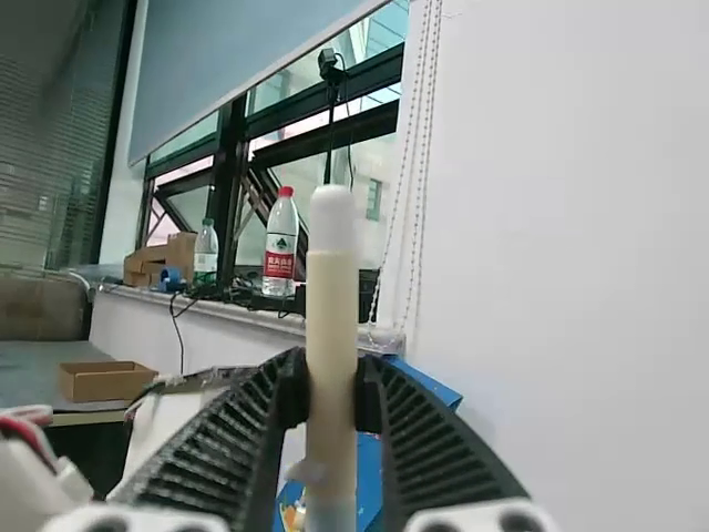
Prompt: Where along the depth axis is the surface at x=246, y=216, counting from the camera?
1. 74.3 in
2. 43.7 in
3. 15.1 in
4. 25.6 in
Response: 1.

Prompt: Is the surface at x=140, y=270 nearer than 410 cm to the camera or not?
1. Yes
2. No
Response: 1.

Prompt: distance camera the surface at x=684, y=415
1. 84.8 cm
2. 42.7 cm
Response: 2.

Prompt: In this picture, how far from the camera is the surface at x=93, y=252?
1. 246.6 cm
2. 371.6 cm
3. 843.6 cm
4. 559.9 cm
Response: 1.

